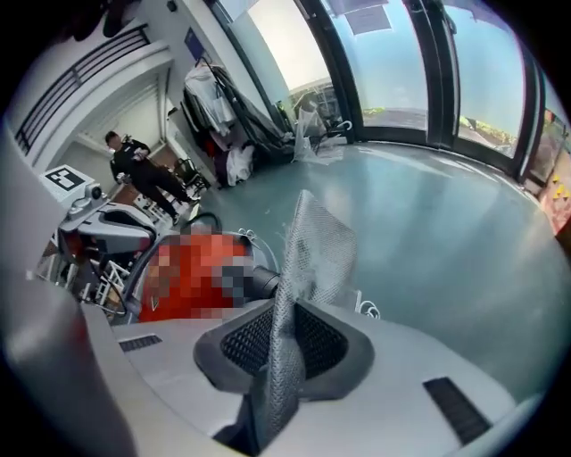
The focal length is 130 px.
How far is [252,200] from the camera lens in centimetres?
112.6

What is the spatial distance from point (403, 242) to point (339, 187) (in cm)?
48.7

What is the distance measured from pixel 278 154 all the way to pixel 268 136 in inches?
8.94

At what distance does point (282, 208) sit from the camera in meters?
0.876

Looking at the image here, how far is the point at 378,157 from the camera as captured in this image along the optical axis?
2.707 ft

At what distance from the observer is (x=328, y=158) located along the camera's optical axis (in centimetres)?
107.5

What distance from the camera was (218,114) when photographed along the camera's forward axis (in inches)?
40.42

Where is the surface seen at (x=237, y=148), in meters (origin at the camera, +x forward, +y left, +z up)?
(1.461, 0.590, 1.026)

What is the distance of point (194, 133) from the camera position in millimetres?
1401

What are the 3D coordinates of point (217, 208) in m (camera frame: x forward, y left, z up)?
(1.367, 0.745, 0.251)

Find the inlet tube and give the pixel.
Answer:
(260, 281)

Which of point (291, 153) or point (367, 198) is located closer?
point (367, 198)

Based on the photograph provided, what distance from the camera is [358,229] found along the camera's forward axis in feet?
1.828

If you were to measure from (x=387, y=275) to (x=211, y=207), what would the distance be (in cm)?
167.8

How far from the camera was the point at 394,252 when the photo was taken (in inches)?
16.95

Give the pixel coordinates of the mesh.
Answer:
(317, 242)

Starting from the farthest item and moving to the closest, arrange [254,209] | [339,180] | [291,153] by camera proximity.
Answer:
[291,153], [254,209], [339,180]

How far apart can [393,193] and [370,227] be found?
277mm

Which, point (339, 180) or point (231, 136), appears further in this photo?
point (231, 136)
